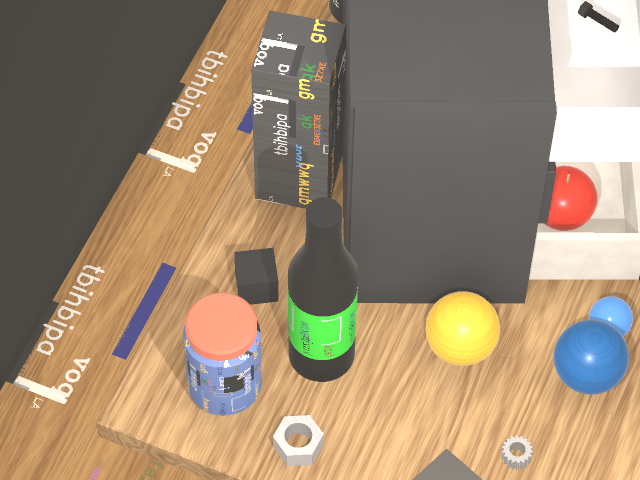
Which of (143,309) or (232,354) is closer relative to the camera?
(232,354)

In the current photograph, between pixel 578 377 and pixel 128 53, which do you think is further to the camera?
pixel 128 53

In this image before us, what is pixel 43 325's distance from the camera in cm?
281.7

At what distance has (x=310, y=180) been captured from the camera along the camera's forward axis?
2025 mm

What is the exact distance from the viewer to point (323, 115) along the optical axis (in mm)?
1934

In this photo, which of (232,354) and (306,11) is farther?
(306,11)

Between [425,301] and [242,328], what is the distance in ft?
0.714

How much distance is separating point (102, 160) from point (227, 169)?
19.7 cm

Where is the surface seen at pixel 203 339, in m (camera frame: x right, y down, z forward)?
(-0.099, 0.084, 1.860)

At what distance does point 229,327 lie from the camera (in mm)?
1867

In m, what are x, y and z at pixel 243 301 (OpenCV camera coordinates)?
(-0.066, 0.053, 1.881)

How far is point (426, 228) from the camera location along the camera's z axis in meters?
1.906

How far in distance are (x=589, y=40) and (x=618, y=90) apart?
58mm

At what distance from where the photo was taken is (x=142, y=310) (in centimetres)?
283.0

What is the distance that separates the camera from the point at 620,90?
1891mm

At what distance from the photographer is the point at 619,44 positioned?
191.8 centimetres

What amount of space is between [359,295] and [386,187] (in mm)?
177
